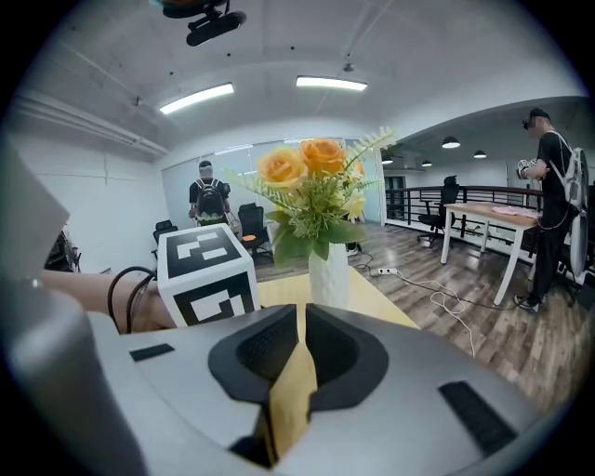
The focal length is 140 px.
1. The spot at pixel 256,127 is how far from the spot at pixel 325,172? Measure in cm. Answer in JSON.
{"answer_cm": 344.8}
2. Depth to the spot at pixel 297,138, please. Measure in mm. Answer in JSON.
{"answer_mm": 2704}
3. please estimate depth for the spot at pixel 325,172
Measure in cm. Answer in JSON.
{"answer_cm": 10.2}
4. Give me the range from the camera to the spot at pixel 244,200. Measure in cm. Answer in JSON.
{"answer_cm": 275.9}
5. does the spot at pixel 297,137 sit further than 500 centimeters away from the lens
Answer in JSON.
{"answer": false}
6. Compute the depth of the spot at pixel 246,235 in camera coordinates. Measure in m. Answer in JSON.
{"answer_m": 2.551}
